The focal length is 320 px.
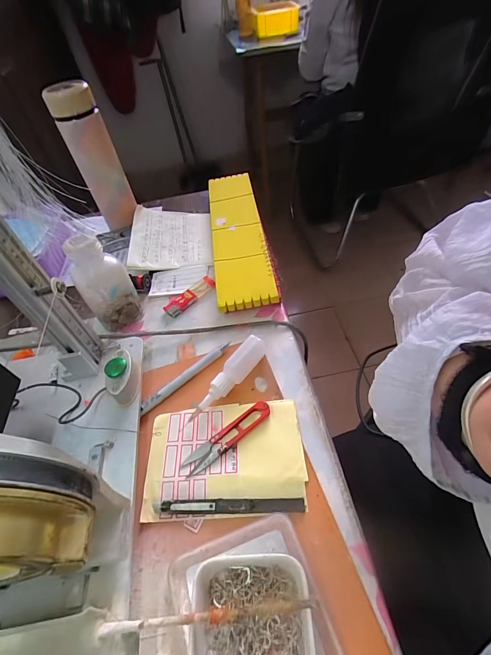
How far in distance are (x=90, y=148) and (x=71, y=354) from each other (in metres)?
0.315

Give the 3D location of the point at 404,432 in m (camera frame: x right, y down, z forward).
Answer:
(0.111, 0.073, 0.226)

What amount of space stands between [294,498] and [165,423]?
5.86 inches

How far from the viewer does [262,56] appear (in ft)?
3.464

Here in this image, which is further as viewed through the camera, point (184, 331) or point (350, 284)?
point (350, 284)

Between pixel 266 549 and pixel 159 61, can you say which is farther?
pixel 159 61

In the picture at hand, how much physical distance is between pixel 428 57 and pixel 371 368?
88.1 centimetres

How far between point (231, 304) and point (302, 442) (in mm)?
191

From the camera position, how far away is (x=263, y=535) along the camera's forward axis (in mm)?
276

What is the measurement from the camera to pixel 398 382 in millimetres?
226

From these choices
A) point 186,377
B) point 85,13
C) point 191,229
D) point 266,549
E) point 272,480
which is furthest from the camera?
point 85,13

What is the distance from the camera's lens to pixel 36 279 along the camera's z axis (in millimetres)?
297

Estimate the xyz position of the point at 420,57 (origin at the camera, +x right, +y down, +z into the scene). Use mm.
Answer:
(441, -681, 819)

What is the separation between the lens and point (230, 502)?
0.286m

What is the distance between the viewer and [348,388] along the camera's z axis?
115.4 centimetres

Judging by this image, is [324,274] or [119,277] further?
[324,274]

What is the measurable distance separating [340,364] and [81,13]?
153.2cm

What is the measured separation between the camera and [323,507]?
284mm

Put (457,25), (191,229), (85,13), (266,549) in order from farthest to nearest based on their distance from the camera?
(85,13) > (457,25) > (191,229) > (266,549)

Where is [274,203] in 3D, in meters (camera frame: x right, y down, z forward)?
(0.138, -0.601, 1.566)

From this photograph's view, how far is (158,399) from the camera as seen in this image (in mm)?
361

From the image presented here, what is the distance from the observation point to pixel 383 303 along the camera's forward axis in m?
1.274

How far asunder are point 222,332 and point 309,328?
893 millimetres
